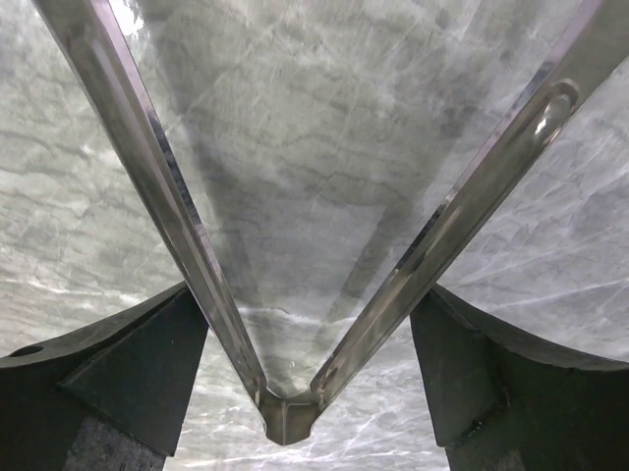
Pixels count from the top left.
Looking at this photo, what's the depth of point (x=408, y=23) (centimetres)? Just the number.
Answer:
9.5
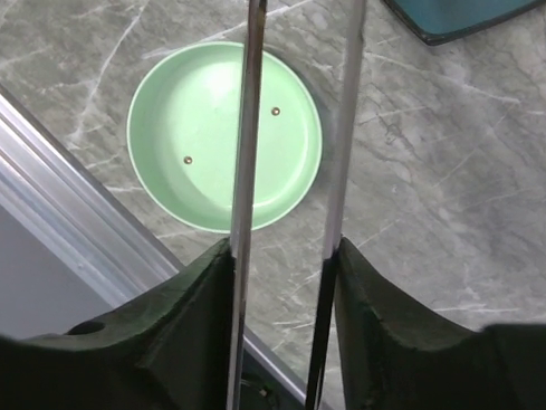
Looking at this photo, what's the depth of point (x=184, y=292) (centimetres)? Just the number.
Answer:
9.8
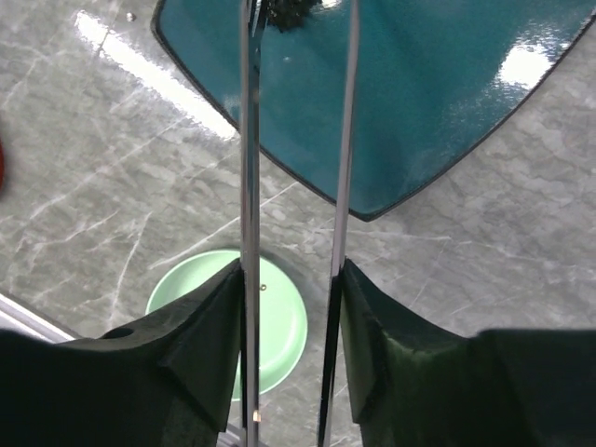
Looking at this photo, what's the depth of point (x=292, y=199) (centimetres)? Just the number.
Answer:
25.1
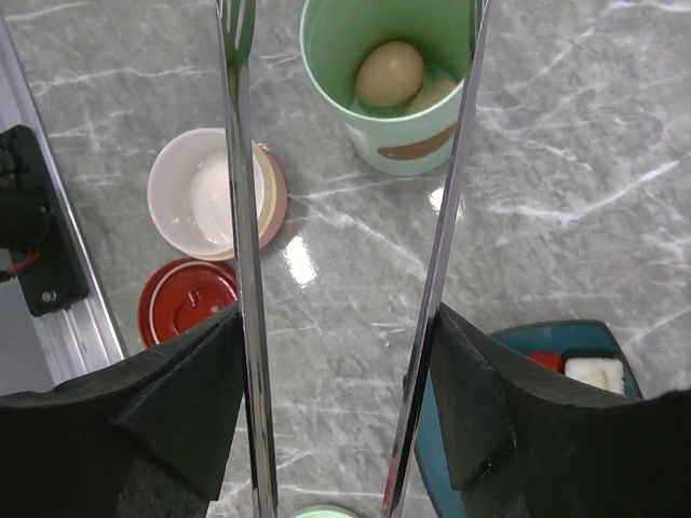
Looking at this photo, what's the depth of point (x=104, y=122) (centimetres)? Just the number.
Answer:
44.2
